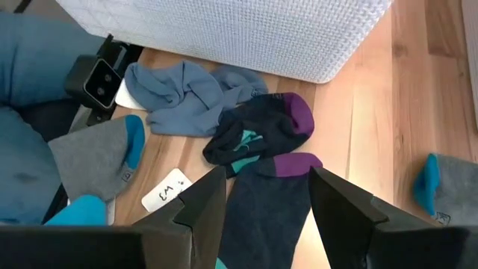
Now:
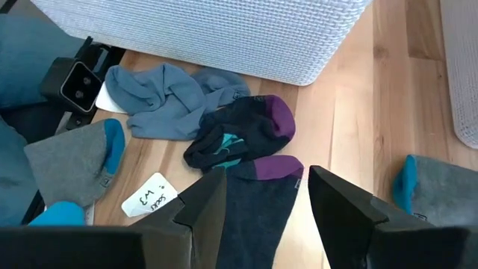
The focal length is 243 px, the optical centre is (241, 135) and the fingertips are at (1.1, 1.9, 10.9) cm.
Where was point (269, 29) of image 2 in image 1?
[292, 25]
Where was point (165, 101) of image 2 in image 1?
[184, 98]
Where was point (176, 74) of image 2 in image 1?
[195, 71]
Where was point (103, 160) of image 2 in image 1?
[124, 155]
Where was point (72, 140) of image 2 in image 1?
[94, 136]
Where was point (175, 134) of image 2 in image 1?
[193, 130]
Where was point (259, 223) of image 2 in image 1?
[279, 219]
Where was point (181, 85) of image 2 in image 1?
[200, 82]
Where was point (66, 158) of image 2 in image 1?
[88, 153]
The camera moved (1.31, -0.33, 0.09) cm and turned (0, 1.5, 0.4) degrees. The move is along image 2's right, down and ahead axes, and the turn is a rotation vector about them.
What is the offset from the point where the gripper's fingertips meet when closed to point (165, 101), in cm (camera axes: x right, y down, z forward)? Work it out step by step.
Match in image 1: (184, 98)
Lens distortion: small
Corrected for the turn = (184, 98) rotated by (0, -1.5, -0.4) degrees = (177, 98)
Disparity in x = 177 - 165 = 12 px
Pixels from centre = 177 - 241 = -64 px
Depth = (focal length * move right - pixels from centre * move ahead) / disparity = (243 * 1.31 - (-64) * 0.09) / 12 = (318.33 - (-5.76)) / 12 = 324.09 / 12 = 27.0 cm
Right of the camera = (x - centre x) * depth / focal length = (165 - 241) * 27.0 / 243 = -8.4 cm
Down from the camera = (y - centre y) * depth / focal length = (101 - 135) * 27.0 / 243 = -3.8 cm
Offset = (right, down, depth) - fingertips = (-8.4, -3.8, 27.0) - (1.1, 1.9, 10.9) = (-9.5, -5.7, 16.1) cm
Would the fingertips close on that exact spot? no
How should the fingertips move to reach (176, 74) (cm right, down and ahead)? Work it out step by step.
Match in image 1: (195, 71)
Lens distortion: small
Corrected for the turn = (195, 71) rotated by (0, -1.5, -0.4) degrees = (188, 71)
Disparity in x = 188 - 176 = 12 px
Pixels from centre = 188 - 241 = -53 px
Depth = (focal length * move right - pixels from centre * move ahead) / disparity = (243 * 1.31 - (-53) * 0.09) / 12 = (318.33 - (-4.77)) / 12 = 323.1 / 12 = 26.9 cm
Right of the camera = (x - centre x) * depth / focal length = (176 - 241) * 26.9 / 243 = -7.2 cm
Down from the camera = (y - centre y) * depth / focal length = (74 - 135) * 26.9 / 243 = -6.8 cm
Offset = (right, down, depth) - fingertips = (-7.2, -6.8, 26.9) - (1.1, 1.9, 10.9) = (-8.3, -8.7, 16.0) cm
Would the fingertips close on that exact spot? no
